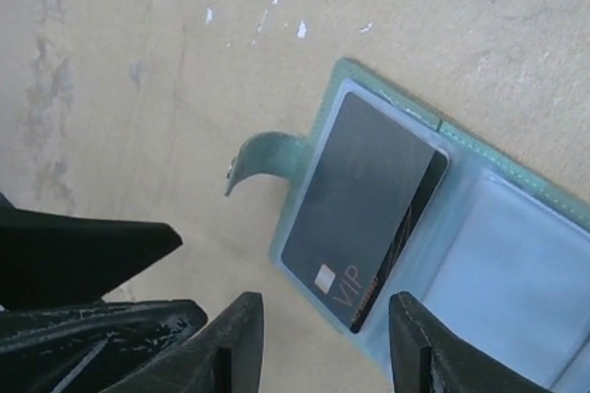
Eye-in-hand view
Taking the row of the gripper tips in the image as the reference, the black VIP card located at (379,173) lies above it.
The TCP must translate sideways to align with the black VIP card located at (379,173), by 2 centimeters right.
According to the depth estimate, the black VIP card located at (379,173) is 21 centimeters from the camera.
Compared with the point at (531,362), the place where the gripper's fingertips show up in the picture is higher.
